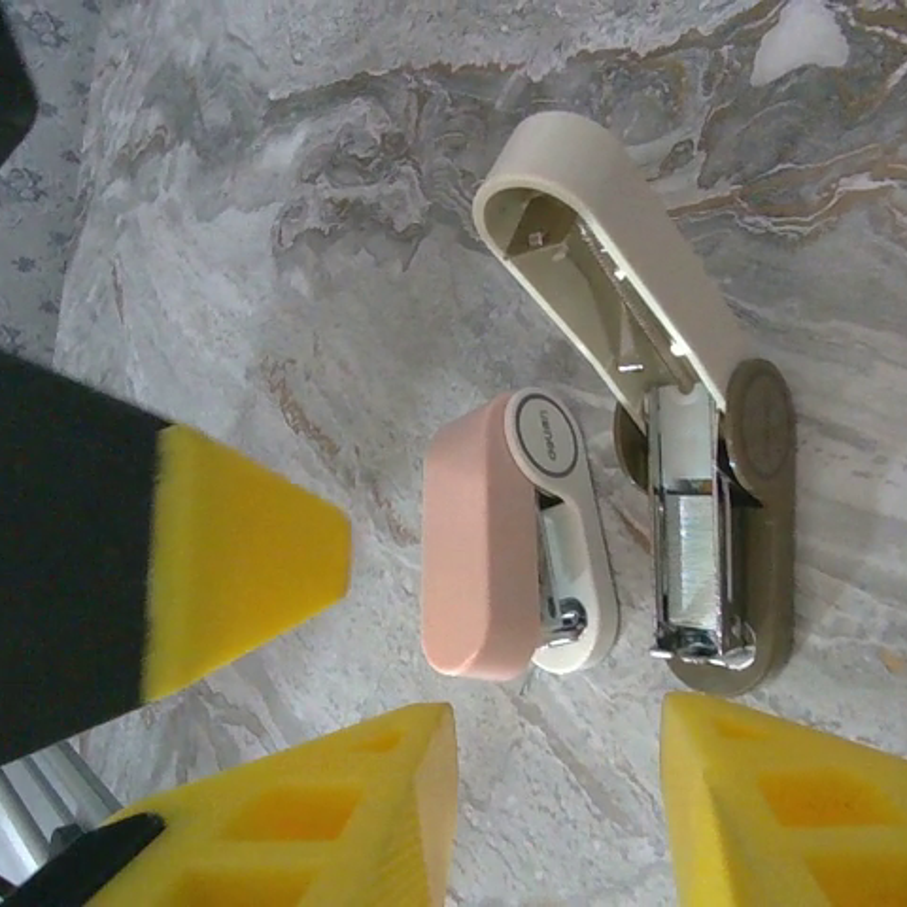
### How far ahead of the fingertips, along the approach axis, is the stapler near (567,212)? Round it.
approximately 4 centimeters

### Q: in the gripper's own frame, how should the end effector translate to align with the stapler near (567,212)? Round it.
right 0 centimeters and up 6 centimeters

